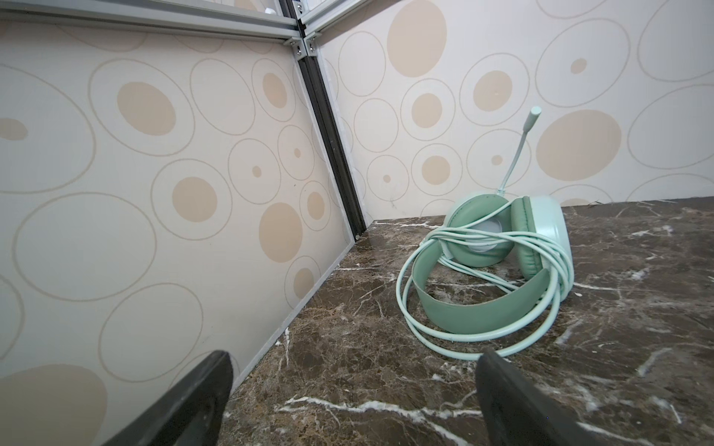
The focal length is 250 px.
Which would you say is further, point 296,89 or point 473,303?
point 296,89

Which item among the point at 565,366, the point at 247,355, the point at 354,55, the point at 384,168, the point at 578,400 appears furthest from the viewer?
the point at 384,168

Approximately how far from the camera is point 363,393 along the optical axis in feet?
0.849

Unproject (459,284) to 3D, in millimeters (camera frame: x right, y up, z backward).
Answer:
(150, -82, -354)

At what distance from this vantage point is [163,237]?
0.310 metres

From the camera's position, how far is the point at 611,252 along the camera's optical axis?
0.319 meters

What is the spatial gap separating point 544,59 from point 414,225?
331 mm

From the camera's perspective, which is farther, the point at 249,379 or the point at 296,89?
the point at 296,89

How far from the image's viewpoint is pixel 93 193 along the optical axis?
0.853 feet

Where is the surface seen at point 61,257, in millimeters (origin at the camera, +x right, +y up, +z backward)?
(-280, -31, -239)

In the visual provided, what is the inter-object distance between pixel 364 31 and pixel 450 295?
0.463 m

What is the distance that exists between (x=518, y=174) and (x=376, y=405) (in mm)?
432

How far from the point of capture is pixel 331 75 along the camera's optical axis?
53.9 centimetres

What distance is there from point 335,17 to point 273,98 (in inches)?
6.96

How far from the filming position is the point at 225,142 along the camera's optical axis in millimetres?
384

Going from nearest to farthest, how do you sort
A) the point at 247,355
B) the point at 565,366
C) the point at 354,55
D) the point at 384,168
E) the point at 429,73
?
the point at 565,366, the point at 247,355, the point at 429,73, the point at 354,55, the point at 384,168

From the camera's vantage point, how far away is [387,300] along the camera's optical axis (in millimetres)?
370

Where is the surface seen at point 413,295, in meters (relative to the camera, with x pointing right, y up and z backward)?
(0.086, -0.098, -0.363)

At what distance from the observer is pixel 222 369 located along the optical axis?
0.278 ft

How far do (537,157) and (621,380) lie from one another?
1.115 ft

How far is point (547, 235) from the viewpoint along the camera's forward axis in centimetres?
26.1

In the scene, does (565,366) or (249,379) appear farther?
(249,379)

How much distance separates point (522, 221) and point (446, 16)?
1.118 feet
